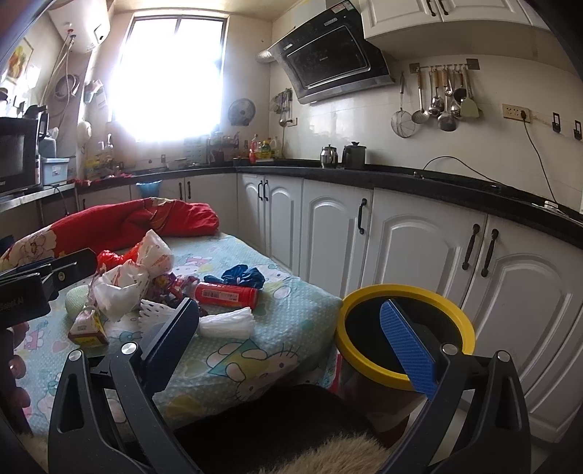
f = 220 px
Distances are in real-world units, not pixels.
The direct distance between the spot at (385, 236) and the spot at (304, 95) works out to 146 cm.
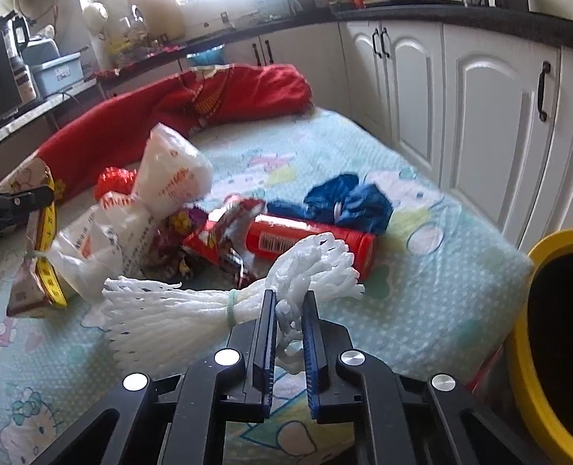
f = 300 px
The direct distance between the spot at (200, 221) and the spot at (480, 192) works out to 82 cm.
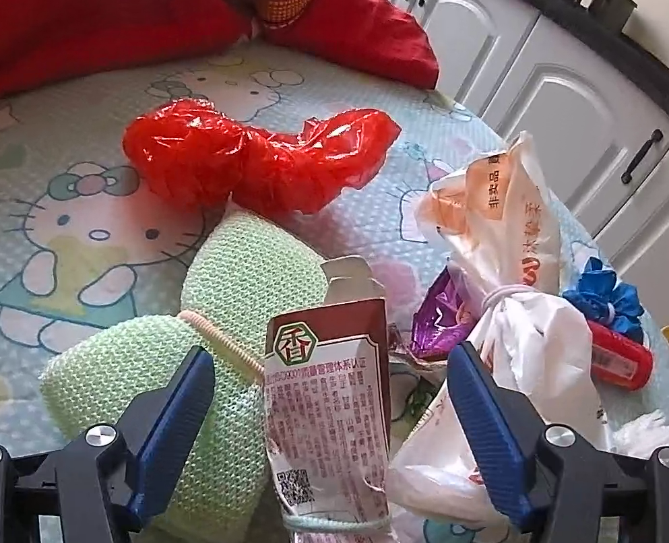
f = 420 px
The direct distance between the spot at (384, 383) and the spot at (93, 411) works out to 9 cm.
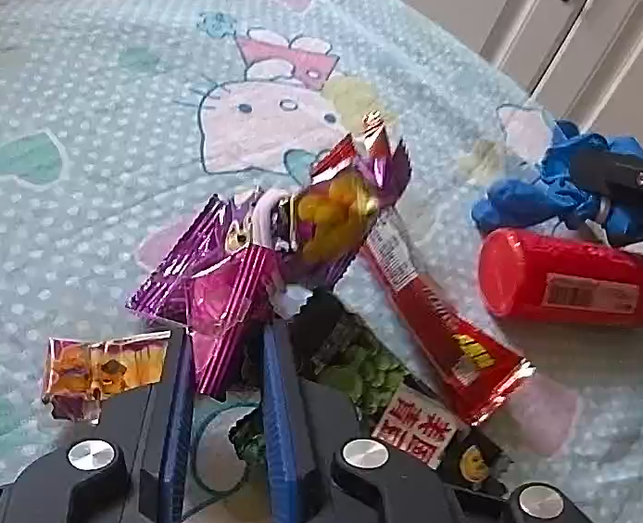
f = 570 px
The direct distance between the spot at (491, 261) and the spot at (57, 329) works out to 16 cm.
